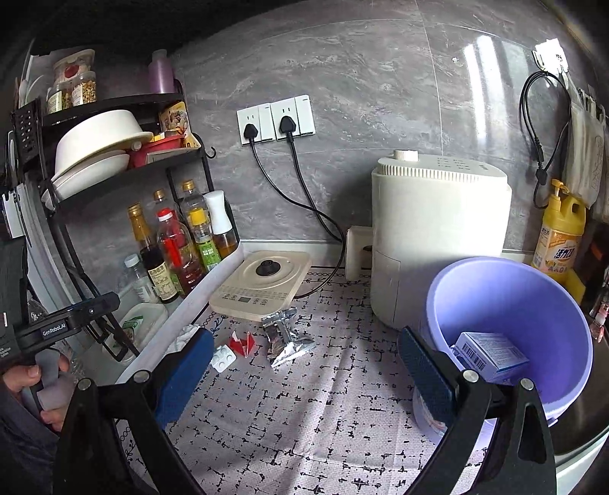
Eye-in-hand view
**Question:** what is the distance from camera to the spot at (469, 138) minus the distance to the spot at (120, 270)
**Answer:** about -13.5 cm

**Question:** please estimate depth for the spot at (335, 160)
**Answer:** about 45.5 cm

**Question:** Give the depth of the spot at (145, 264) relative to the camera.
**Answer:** about 45.6 cm

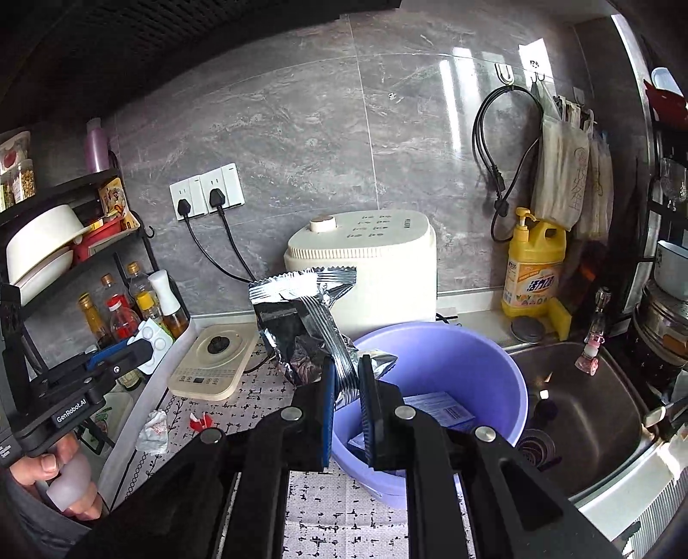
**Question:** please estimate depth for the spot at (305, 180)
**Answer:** about 46.3 cm

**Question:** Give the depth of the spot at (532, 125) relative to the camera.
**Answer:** about 35.6 cm

